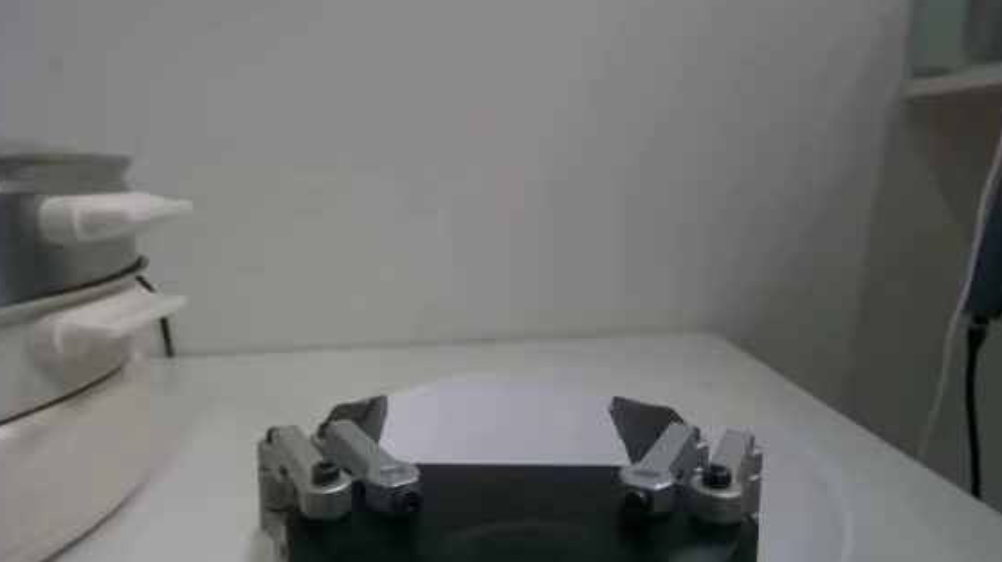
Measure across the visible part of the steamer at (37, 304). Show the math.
Real size ≈ 21.6 cm
Opposite edges: (37, 148), (37, 561)
Size in pixels = 561 - 148 = 413 px
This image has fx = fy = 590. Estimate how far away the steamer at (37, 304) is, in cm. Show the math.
Depth = focal length · real size / size in pixels = 590 · 21.6 / 413 = 30.9 cm
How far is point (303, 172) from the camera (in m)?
0.638
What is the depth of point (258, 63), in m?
0.617
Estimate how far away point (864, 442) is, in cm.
42.9
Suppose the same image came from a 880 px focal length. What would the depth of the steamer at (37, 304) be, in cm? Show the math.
Depth = focal length · real size / size in pixels = 880 · 21.6 / 413 = 46.0 cm
